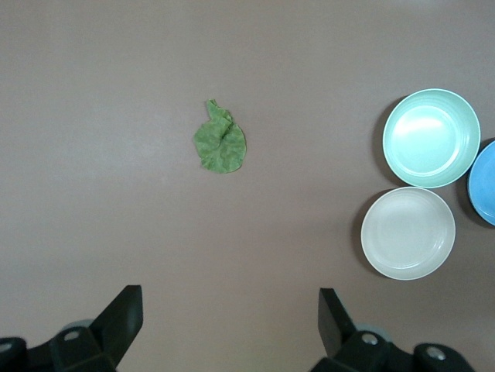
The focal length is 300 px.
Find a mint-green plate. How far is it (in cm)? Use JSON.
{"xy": [431, 139], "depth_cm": 61.8}
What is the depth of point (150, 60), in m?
0.602
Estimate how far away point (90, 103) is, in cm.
60.9
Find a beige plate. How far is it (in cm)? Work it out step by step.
Pixel: (407, 232)
Edge pixels: (360, 233), (455, 233)
Apparent span = 455 − 360 = 95 px
Actual span ≈ 20.3 cm
Depth = focal length × actual span / apparent span = 300 × 20.3 / 95 = 64.1 cm
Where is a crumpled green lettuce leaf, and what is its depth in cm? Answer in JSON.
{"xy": [221, 143], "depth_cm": 61.5}
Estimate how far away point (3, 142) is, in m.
0.615
